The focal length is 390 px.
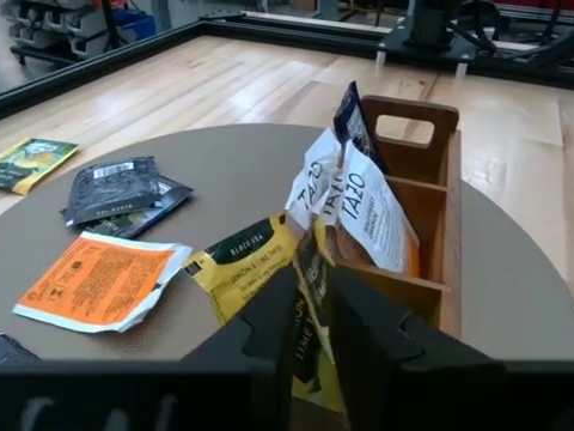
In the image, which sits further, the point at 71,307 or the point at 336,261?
the point at 71,307

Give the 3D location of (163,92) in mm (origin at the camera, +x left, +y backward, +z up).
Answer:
(148, -459, 146)

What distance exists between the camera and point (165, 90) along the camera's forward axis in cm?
46.2

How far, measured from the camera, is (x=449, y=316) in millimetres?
153

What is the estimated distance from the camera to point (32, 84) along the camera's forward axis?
42.5 cm

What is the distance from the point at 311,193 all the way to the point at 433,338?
0.408 feet

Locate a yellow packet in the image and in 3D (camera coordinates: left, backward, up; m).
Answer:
[312, 341], at (-0.008, -0.116, -0.038)

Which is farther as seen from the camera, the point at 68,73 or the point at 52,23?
the point at 52,23

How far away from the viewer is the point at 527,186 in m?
0.32

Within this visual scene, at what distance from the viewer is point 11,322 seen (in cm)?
20.3

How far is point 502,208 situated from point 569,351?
0.12 m

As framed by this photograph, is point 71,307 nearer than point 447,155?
Yes

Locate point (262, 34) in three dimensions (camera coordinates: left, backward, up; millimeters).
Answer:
(39, -618, 290)

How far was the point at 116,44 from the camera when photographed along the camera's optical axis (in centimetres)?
278.9

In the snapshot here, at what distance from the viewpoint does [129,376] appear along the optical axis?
34mm

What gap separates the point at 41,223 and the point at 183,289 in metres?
0.13

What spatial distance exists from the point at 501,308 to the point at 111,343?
21.1 cm

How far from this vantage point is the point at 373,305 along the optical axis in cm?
7.8
